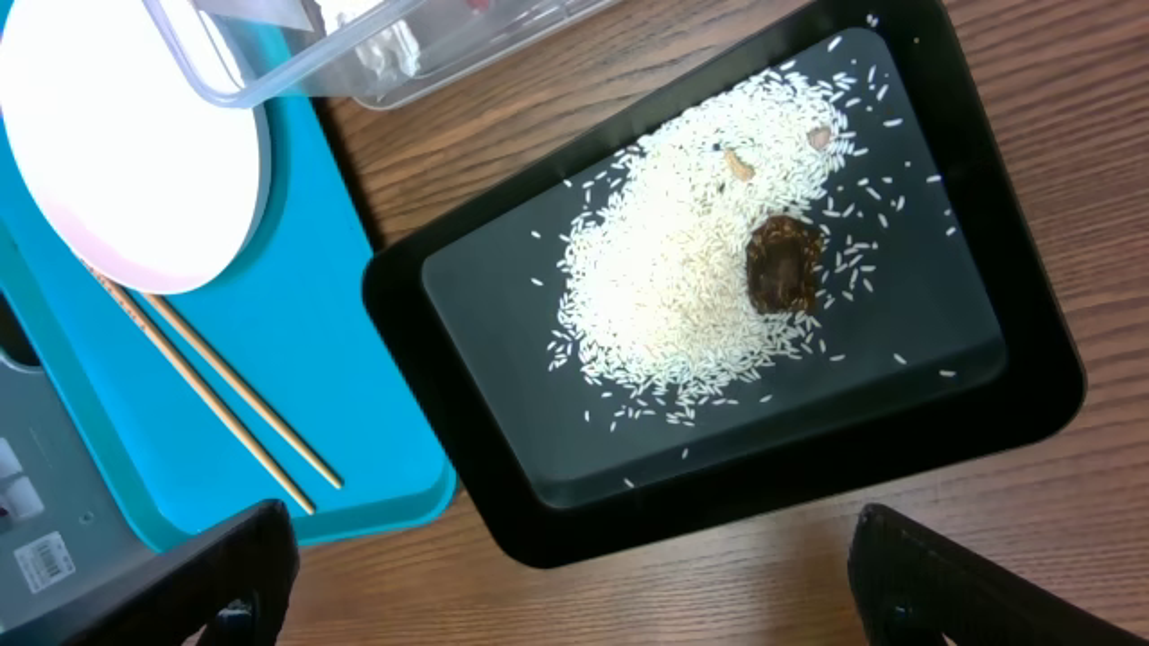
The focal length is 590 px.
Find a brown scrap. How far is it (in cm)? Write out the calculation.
Location: (783, 250)
Edges: (784, 216), (784, 311)
Size in pixels = 311 - 216 = 95 px
Real size ≈ 4.3 cm
Depth = focal length · real size / size in pixels = 590 · 4.3 / 95 = 26.7 cm
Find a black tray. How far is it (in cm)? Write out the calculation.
Location: (868, 420)
Edges: (426, 410), (1010, 189)
Size in pixels = √((1010 - 426)² + (410 - 189)²) = 624 px
Real size ≈ 27.0 cm
Depth = focal length · real size / size in pixels = 590 · 27.0 / 624 = 25.5 cm
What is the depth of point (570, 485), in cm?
33.4
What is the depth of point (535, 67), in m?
0.276
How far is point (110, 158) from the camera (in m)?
0.353
